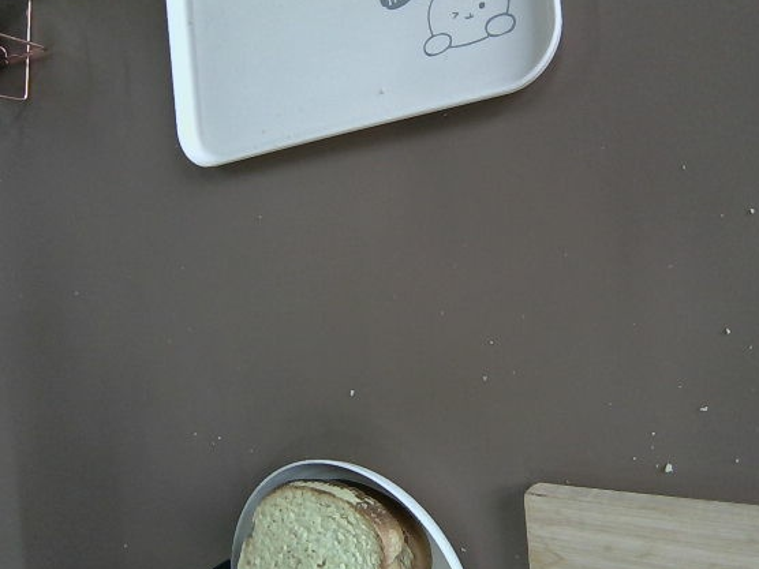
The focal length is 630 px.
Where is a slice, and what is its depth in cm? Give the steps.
Pixel: (329, 545)
Opposite edges: (243, 544), (427, 544)
Apparent size = 427 − 243 = 184 px
Actual size ≈ 12.1 cm
Depth = focal length × actual size / apparent size = 630 × 12.1 / 184 = 41.4 cm
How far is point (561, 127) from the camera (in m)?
0.34
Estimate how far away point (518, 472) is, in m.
0.37
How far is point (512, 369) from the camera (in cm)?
36.4
